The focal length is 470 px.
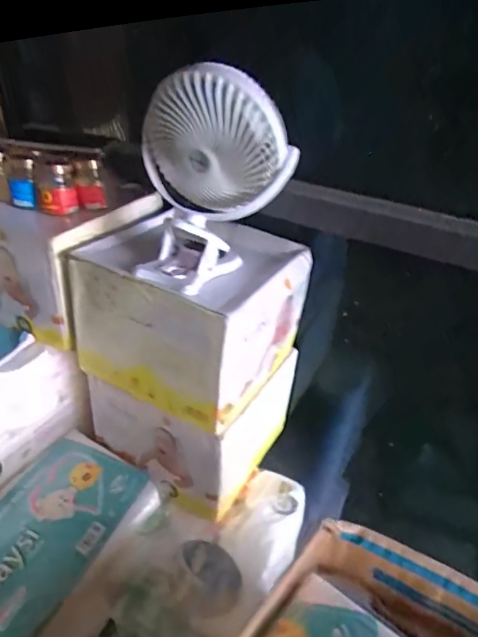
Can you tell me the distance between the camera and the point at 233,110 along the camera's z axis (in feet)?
1.68

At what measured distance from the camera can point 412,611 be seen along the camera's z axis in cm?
53.3

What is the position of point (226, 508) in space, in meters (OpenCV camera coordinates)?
(-0.020, 0.298, 0.743)

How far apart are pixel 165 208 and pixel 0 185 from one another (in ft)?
0.78

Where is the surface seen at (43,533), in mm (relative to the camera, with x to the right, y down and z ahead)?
(-270, 296, 653)

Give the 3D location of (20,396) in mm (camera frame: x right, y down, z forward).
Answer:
(-323, 116, 700)

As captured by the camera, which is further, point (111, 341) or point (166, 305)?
point (111, 341)

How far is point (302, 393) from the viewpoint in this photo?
1.04 meters

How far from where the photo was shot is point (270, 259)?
0.68m

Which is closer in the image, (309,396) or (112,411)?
(112,411)

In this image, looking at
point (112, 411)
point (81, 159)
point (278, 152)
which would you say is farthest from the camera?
point (112, 411)

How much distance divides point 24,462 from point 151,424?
209mm

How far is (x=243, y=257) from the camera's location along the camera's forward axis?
668mm

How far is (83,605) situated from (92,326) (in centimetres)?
37.3

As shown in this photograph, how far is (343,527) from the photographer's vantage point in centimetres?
52.8

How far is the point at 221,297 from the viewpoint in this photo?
0.58m

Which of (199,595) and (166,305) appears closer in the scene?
(166,305)

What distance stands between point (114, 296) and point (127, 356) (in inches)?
3.97

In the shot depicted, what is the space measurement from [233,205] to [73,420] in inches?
18.22

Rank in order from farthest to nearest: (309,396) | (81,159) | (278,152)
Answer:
(309,396) > (81,159) > (278,152)

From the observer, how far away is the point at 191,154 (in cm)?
54.2

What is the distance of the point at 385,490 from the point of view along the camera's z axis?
3.992ft

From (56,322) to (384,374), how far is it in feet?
2.32
